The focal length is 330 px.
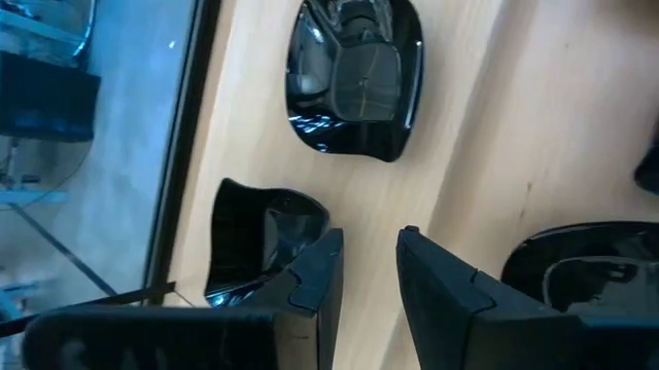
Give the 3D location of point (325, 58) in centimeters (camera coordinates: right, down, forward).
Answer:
(-0.4, -7.3, 18.6)

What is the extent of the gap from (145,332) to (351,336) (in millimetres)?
189

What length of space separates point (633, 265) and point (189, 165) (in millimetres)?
332

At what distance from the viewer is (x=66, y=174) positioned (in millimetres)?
2197

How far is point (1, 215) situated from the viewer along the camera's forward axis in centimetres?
272.2

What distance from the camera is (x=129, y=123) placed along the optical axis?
73.10 inches

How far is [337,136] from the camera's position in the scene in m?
0.182

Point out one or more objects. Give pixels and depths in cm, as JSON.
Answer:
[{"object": "rounded plate", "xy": [354, 76], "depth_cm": 17.8}]

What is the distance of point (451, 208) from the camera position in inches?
8.12

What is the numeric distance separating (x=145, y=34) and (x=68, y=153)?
1.023 metres

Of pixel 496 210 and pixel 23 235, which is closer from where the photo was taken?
pixel 496 210

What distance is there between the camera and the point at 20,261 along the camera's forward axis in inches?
101.16

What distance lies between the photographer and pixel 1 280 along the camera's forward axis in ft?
8.914

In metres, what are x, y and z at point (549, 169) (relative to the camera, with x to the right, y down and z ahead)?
(0.120, -0.011, 0.182)

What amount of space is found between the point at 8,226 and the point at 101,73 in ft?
5.608

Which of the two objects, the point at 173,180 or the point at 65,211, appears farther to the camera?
the point at 65,211

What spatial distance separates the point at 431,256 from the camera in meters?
0.082
